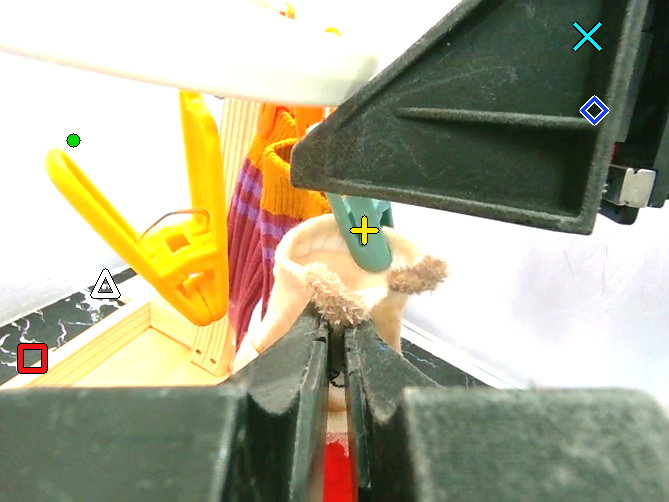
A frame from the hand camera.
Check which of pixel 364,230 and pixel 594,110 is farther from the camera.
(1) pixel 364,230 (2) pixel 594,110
(1)
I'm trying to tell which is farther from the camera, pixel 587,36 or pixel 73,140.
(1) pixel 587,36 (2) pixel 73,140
(2)
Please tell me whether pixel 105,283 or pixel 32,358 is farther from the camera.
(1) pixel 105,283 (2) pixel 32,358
(1)
